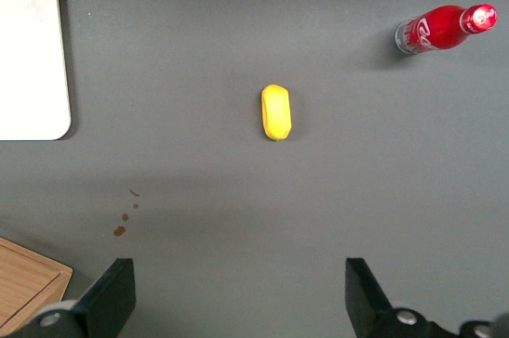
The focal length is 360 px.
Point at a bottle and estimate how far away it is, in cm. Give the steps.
Pixel: (443, 28)
Edge pixels: (439, 8), (452, 46)
Apparent span = √((452 − 439)² + (46 − 8)²) = 40 px
Physical span ≈ 4.9 cm
Distance from the camera = focal length × physical span ÷ apparent span = 360 × 4.9 ÷ 40 = 44.1 cm
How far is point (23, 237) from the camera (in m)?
0.605
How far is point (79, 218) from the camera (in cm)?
59.7
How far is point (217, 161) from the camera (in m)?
0.577
